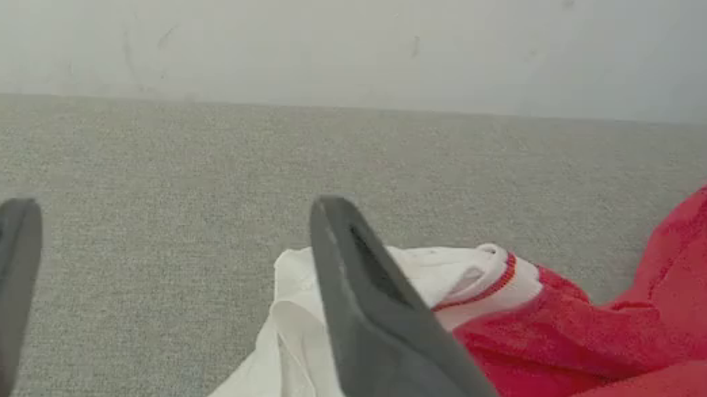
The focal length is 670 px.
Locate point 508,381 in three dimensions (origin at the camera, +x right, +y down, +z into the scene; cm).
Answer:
(5.4, 6.6, 27.0)

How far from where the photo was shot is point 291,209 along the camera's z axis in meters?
0.354

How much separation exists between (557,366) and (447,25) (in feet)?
1.361

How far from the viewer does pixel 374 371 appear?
3.30 inches

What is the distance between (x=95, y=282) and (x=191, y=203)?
0.243ft

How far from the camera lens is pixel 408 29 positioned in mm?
626

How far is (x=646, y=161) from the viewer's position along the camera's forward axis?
0.464 m

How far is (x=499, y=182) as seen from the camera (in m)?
0.411

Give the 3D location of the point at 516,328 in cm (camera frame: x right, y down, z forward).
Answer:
(5.5, 4.5, 26.1)

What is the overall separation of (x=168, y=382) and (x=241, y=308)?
49 millimetres

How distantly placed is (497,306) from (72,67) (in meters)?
0.489

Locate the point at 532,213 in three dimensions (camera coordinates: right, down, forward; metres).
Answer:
(0.091, 0.007, 0.386)

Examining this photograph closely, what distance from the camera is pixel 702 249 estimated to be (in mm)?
337

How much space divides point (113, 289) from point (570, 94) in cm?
53.0

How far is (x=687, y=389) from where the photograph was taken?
25.7 centimetres

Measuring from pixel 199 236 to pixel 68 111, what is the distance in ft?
0.551

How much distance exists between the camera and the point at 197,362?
0.861ft

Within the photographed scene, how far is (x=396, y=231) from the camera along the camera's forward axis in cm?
35.1
